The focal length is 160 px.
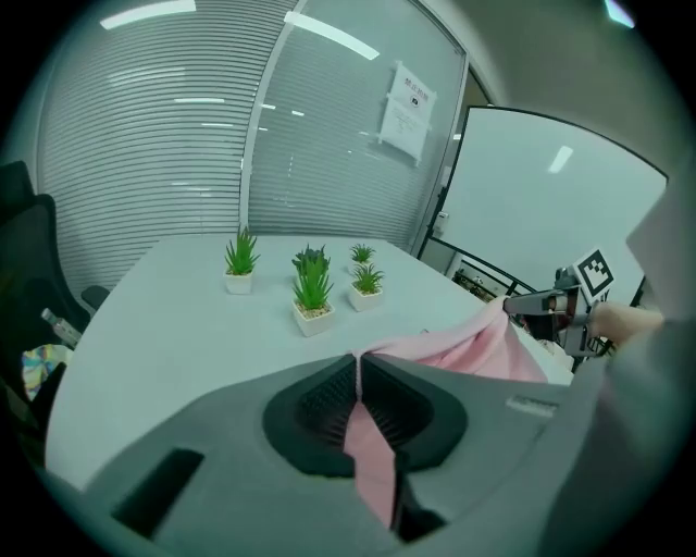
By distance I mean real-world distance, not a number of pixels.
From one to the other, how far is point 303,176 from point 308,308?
597 mm

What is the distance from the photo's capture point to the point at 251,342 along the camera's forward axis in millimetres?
202

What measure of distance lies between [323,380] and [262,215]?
69.2cm

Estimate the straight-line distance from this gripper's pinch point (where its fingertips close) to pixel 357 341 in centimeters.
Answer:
15.2

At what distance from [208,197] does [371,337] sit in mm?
695

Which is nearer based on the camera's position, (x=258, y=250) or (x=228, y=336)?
(x=228, y=336)

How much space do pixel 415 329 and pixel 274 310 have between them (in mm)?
268

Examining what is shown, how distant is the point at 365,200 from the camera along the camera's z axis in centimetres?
80.6

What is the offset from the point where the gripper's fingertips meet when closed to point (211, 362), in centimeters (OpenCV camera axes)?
(-18.8, 5.8, 4.5)

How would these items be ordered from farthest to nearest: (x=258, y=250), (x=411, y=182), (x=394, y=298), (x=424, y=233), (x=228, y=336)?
(x=424, y=233) → (x=411, y=182) → (x=258, y=250) → (x=394, y=298) → (x=228, y=336)

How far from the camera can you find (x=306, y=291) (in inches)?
8.79

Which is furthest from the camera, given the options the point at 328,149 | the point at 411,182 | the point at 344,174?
the point at 411,182

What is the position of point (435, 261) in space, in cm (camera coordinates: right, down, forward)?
(90.0, -14.9, 168.3)

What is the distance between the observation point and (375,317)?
31.6 cm

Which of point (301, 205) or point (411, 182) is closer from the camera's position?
point (301, 205)

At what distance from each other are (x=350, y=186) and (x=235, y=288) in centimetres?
67.3

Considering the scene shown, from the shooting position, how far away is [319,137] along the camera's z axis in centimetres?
53.8

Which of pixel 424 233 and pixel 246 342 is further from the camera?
pixel 424 233

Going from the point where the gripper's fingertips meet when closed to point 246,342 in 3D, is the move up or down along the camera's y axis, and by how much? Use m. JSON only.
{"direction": "down", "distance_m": 0.042}

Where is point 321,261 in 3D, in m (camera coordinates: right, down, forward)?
(-0.044, -0.019, 0.224)

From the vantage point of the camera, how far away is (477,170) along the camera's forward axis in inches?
26.53

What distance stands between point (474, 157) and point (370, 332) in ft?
3.491

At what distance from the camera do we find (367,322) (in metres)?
0.297

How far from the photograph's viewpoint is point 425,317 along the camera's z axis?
34.7 cm

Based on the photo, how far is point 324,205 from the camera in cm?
70.7

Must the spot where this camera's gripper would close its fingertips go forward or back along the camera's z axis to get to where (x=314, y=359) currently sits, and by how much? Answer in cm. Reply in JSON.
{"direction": "forward", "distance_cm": 9.3}

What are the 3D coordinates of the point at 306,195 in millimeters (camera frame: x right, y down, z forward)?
(-200, -341, 643)
